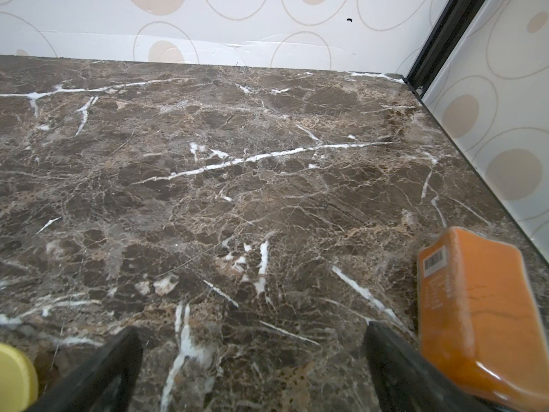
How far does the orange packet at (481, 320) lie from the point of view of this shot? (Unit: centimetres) 13.0 cm
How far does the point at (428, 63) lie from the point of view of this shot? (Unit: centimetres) 38.9 cm
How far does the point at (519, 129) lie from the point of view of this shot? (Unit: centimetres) 29.6 cm
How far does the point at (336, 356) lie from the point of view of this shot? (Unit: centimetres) 14.9 cm
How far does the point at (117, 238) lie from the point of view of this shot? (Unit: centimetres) 16.9 cm
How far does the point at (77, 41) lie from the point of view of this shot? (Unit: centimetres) 33.0 cm
